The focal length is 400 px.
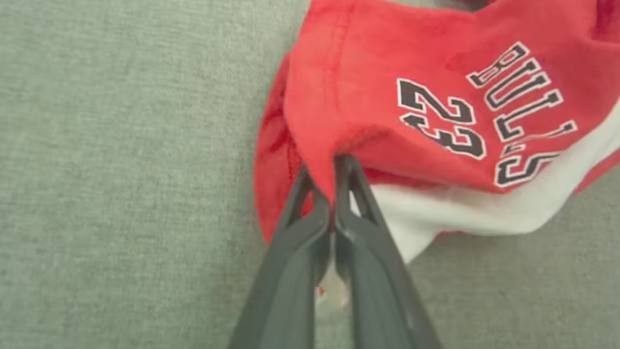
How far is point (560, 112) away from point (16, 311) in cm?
18.7

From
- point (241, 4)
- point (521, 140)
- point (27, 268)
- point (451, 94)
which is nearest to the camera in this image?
point (27, 268)

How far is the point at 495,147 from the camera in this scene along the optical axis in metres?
0.145

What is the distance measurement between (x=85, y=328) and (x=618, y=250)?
0.232 m

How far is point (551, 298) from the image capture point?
168 millimetres

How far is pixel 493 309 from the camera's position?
15.7cm

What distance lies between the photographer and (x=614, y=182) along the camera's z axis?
215 mm

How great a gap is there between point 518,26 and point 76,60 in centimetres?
17.8

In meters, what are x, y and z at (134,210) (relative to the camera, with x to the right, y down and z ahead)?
(-0.057, 0.012, 0.131)

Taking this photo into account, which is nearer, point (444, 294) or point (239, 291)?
point (239, 291)

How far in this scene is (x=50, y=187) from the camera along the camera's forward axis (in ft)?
0.413

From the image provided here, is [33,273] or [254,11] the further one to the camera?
[254,11]

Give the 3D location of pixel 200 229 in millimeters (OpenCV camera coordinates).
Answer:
(-37, 18, 134)

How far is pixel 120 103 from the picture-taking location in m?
0.146

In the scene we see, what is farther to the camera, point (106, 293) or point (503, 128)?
point (503, 128)

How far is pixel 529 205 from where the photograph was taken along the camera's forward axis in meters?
0.148

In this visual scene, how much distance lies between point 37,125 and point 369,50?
5.03 inches

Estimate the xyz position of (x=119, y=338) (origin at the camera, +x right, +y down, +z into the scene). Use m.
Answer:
(-0.055, 0.047, 0.115)

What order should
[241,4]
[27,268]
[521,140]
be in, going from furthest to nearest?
[241,4] > [521,140] > [27,268]

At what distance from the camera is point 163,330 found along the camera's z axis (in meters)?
0.118

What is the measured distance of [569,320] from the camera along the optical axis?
0.167 meters

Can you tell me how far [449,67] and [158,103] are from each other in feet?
0.413

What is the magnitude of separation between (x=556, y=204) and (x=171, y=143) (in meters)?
0.149
